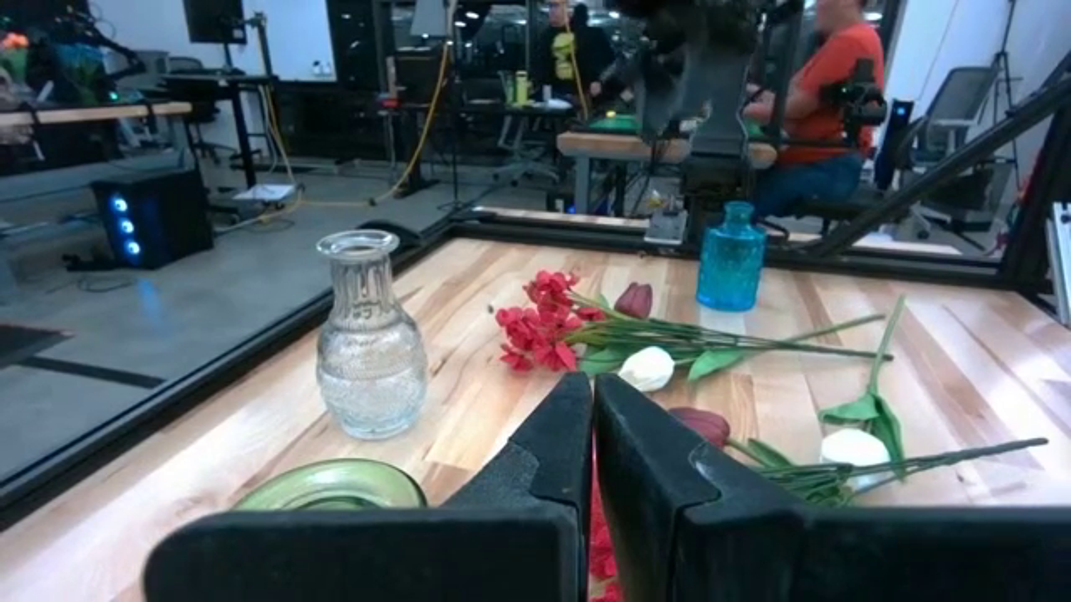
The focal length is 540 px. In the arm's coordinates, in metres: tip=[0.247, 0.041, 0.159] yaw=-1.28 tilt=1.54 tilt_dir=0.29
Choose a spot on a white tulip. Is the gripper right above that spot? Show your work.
White tulip: pixel (648, 367)
Where the gripper would land: below the image
Offset right in the image ≈ 0.076 m
Offset up in the image ≈ 0.275 m
Image right, in the arm's axes = (cos(yaw), sin(yaw)) = (cos(-1.28), sin(-1.28)) = (0.287, -0.958)
Image up, in the arm's axes = (-sin(yaw), cos(yaw)) = (0.958, 0.287)
Move = offset right × image right + offset up × image up = 0.076 × (0.287, -0.958) + 0.275 × (0.958, 0.287) = (0.285, 0.006) m
Goal = tip + move = (0.247, 0.041) + (0.285, 0.006) = (0.532, 0.047) m
Length of the move = √(0.285² + 0.006²) = 0.285 m
Lined up (within 0.02 m)? 0.285 ≥ 0.02, so no
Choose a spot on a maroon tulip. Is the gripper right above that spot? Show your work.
Maroon tulip: pixel (638, 298)
Where the gripper would land: below the image
Offset right in the image ≈ 0.086 m
Offset up in the image ≈ 0.390 m
Image right, in the arm's axes = (cos(yaw), sin(yaw)) = (cos(-1.28), sin(-1.28)) = (0.287, -0.958)
Image up, in the arm's axes = (-sin(yaw), cos(yaw)) = (0.958, 0.287)
Move = offset right × image right + offset up × image up = 0.086 × (0.287, -0.958) + 0.390 × (0.958, 0.287) = (0.398, 0.030) m
Goal = tip + move = (0.247, 0.041) + (0.398, 0.030) = (0.645, 0.071) m
Length of the move = √(0.398² + 0.030²) = 0.399 m
Lined up (within 0.02 m)? 0.399 ≥ 0.02, so no
